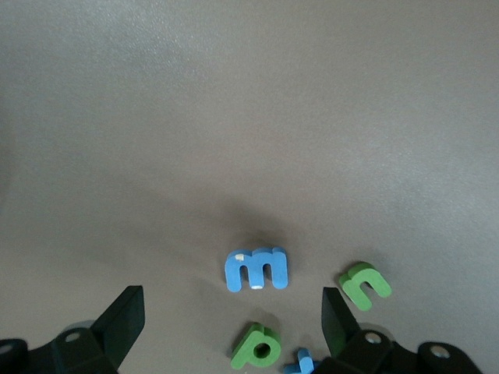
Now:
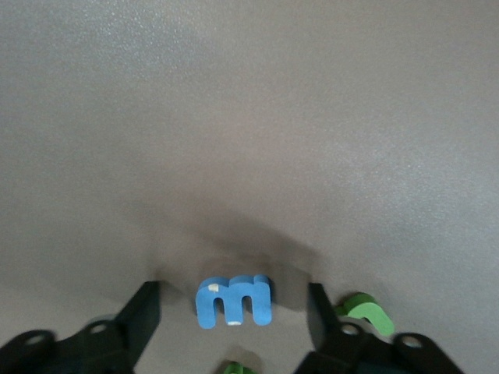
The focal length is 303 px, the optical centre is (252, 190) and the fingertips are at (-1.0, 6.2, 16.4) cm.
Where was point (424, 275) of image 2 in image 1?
[416, 246]
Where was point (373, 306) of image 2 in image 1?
[373, 272]
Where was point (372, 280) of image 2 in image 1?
[371, 251]
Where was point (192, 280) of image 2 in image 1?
[222, 250]
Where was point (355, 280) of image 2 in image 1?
[357, 251]
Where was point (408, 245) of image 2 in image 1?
[402, 221]
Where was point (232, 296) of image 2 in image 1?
[255, 264]
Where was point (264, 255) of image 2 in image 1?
[280, 230]
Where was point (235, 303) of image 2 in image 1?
[258, 270]
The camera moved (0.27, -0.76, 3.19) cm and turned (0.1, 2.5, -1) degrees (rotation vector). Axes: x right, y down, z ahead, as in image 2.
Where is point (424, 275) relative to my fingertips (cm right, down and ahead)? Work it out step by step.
Same point in image 1: (416, 246)
Lens distortion: small
Without the rotation = (416, 246) rotated by (-0.1, -2.5, 1) degrees = (398, 248)
Parallax in y = 248 - 275 = -27 px
Pixels from centre = 248 - 190 = 58 px
Depth = (focal length · move down - pixels from centre · move ahead) / parallax = (303 · (-0.76) - 58 · 3.19) / (-27) = (-230.28 - 185.02) / (-27) = -415.3 / (-27) = 15.4 cm
Right of the camera ≈ 8.9 cm
Down from the camera ≈ 4.4 cm
From the fingertips = (right, down, depth) - fingertips = (8.9, 4.4, 15.4) - (-1.0, 6.2, 16.4) = (9.9, -1.8, -1.0) cm
Would the fingertips close on that exact spot? no
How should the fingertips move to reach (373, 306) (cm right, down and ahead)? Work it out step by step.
Same point in image 1: (373, 272)
Lens distortion: small
Without the rotation = (373, 272) rotated by (-0.1, -2.5, 1) degrees = (357, 273)
Parallax in y = 273 - 306 = -33 px
Pixels from centre = 273 - 190 = 83 px
Depth = (focal length · move down - pixels from centre · move ahead) / parallax = (303 · (-0.76) - 83 · 3.19) / (-33) = (-230.28 - 264.77) / (-33) = -495.05 / (-33) = 15.0 cm
Right of the camera = (x - centre x) · depth / focal length = (373 - 252) · 15.0 / 303 = 6.0 cm
Down from the camera = (y - centre y) · depth / focal length = (306 - 190) · 15.0 / 303 = 5.7 cm
From the fingertips = (right, down, depth) - fingertips = (6.0, 5.7, 15.0) - (-1.0, 6.2, 16.4) = (7.0, -0.5, -1.4) cm
Would the fingertips close on that exact spot? no
